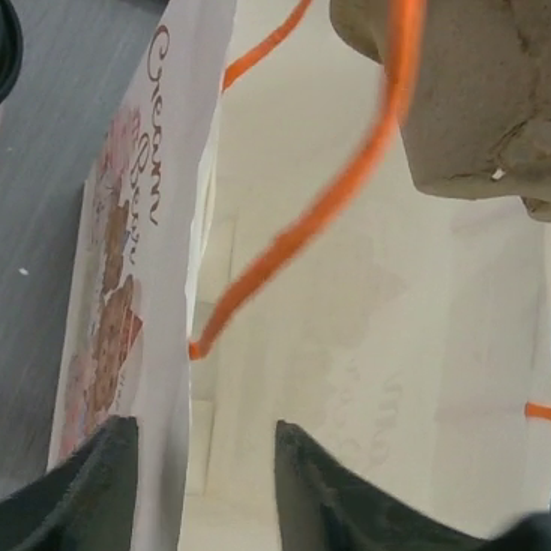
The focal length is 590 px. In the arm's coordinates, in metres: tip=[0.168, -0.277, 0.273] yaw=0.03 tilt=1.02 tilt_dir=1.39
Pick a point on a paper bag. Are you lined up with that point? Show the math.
Paper bag: at (123, 365)
Spot straight below the gripper: (83, 424)
Error right in the picture: about -0.011 m, after correcting for the viewing angle (in raw pixels, the point is right of the landing spot)
Error up in the picture: about 0.021 m
Picture right, in the arm's axes = (cos(yaw), sin(yaw)) = (cos(0.03), sin(0.03)) = (1.000, 0.030)
Picture up, in the arm's axes = (-sin(yaw), cos(yaw)) = (-0.030, 1.000)
Move = error right * picture right + error up * picture up = -0.011 * (1.000, 0.030) + 0.021 * (-0.030, 1.000) = (-0.012, 0.021) m
Target = tip + move = (0.168, -0.277) + (-0.012, 0.021) = (0.156, -0.256) m
Length of the move = sqrt((-0.012)^2 + 0.021^2) = 0.024 m
Lined up (within 0.02 m)? 0.024 >= 0.02, so no
